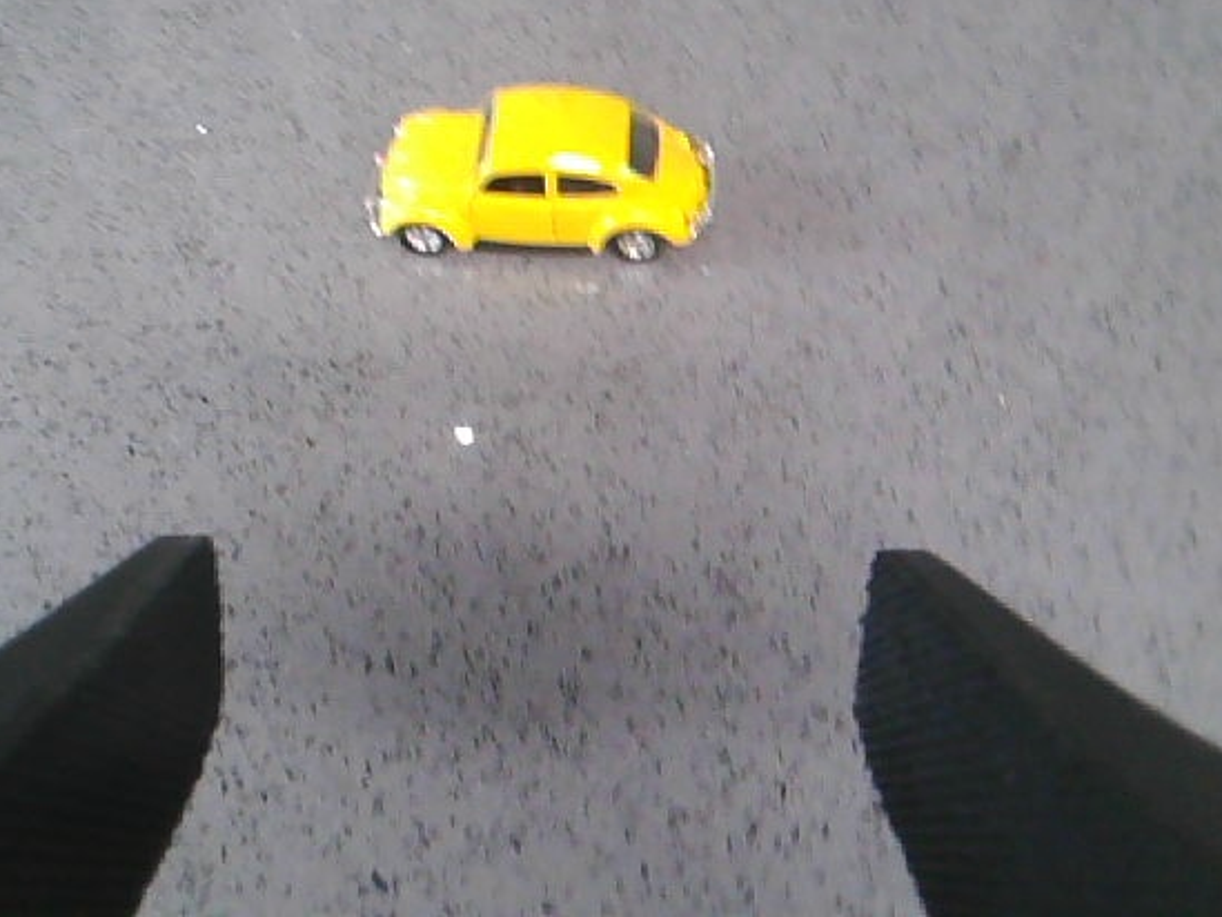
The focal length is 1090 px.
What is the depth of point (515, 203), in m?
0.340
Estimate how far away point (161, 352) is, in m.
0.347
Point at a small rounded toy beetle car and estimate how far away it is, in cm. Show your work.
Position in the image: (559, 165)
Endpoints: (378, 166), (714, 177)
Apparent span = √((714 - 378)² + (177 - 166)²) = 336 px
Physical span ≈ 10.9 cm
Distance = focal length · physical span / apparent span = 1090 · 10.9 / 336 = 35.4 cm
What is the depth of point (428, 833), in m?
0.266
